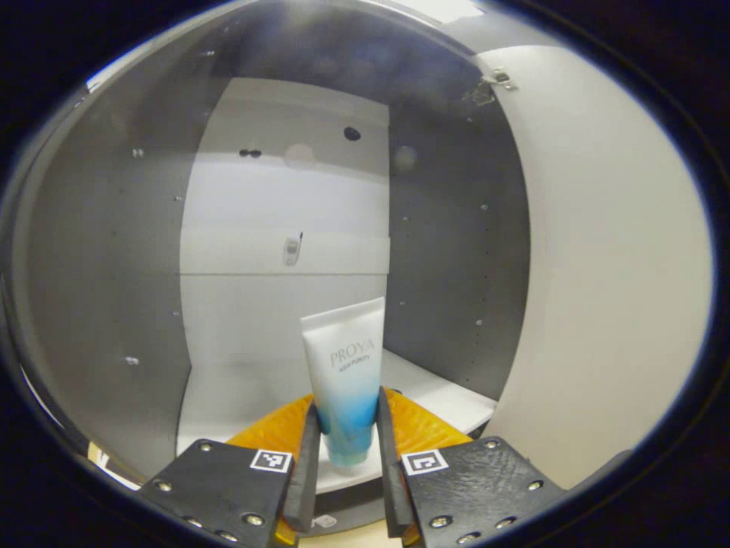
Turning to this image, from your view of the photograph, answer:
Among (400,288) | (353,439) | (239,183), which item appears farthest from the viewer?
(400,288)

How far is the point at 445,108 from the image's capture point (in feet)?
0.882

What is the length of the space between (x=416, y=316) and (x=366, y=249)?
0.141 meters

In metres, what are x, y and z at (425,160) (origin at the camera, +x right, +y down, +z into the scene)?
(0.094, -0.194, 0.323)

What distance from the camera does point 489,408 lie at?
0.663 ft

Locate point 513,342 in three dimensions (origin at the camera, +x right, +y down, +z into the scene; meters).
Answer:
(0.160, 0.081, 0.215)

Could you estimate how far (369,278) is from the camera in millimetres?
388

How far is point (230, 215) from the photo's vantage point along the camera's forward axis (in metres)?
0.276

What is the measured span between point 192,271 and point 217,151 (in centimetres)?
19.5

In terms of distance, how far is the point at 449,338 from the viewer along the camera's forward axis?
297mm

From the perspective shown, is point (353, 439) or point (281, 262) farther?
point (281, 262)

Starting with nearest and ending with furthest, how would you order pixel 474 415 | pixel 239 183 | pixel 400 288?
pixel 474 415, pixel 239 183, pixel 400 288

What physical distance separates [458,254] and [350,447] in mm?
259

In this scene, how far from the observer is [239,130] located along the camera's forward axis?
26.7cm

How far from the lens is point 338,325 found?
0.316ft

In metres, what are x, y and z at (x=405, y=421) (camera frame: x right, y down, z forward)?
(0.020, 0.076, 0.091)

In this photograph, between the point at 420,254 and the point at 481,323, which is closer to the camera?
the point at 481,323

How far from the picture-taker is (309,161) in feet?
1.071

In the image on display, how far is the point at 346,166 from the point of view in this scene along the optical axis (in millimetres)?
359

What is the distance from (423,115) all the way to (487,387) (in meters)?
0.454

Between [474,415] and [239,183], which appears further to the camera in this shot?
[239,183]

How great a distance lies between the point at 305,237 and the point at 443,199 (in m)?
0.201

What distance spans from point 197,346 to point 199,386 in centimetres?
7.0
